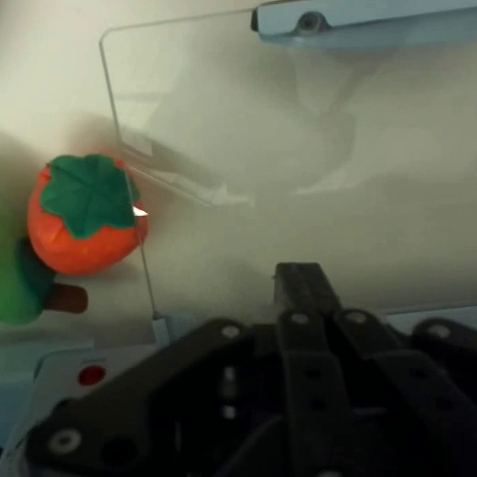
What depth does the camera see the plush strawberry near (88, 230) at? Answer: around 7.9 in
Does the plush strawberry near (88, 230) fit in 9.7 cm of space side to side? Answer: yes
